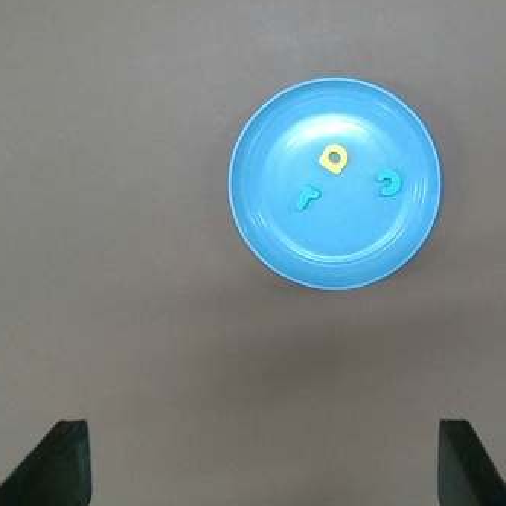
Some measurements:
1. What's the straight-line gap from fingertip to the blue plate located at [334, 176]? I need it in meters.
0.414 m
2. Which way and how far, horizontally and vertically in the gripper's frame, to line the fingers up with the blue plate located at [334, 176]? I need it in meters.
right: 0.039 m and up: 0.059 m
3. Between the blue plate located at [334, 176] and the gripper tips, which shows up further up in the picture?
the blue plate located at [334, 176]
